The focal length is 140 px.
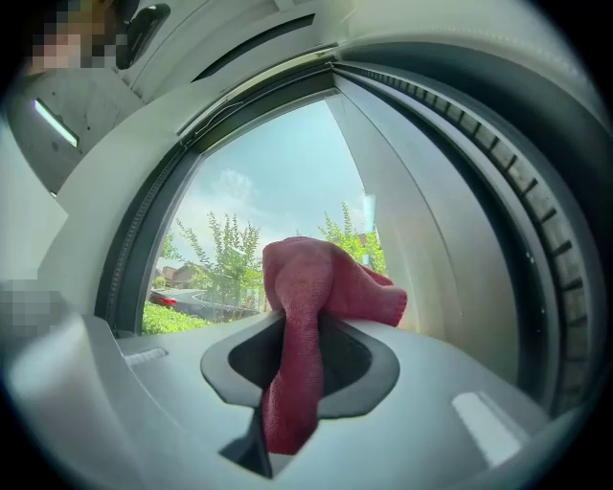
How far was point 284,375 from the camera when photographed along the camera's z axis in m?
0.078

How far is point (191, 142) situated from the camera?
439mm

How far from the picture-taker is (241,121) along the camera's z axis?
42.9cm

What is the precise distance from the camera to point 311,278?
0.100 meters

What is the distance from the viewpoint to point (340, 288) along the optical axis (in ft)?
0.331
